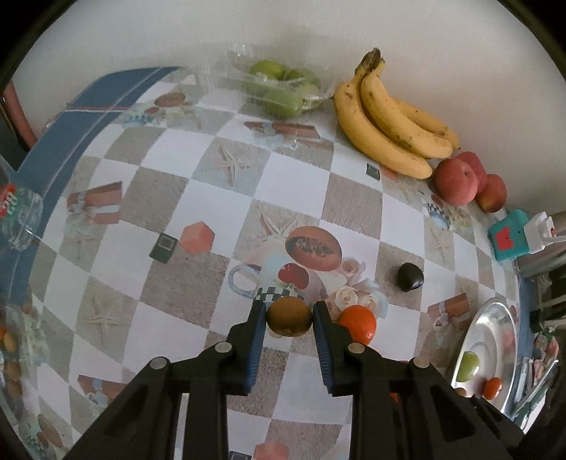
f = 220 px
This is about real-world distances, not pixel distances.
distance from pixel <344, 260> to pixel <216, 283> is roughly 11.5 centimeters
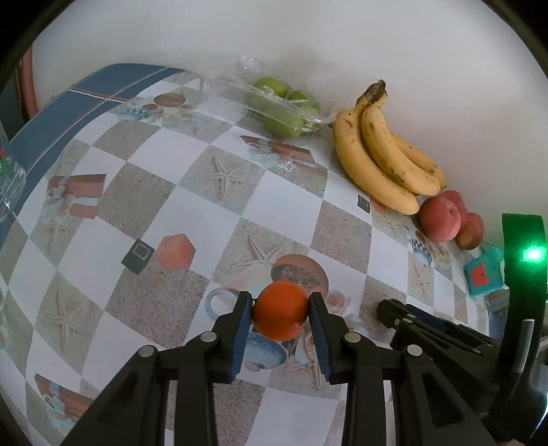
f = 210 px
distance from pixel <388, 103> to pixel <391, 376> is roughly 36.9 centimeters
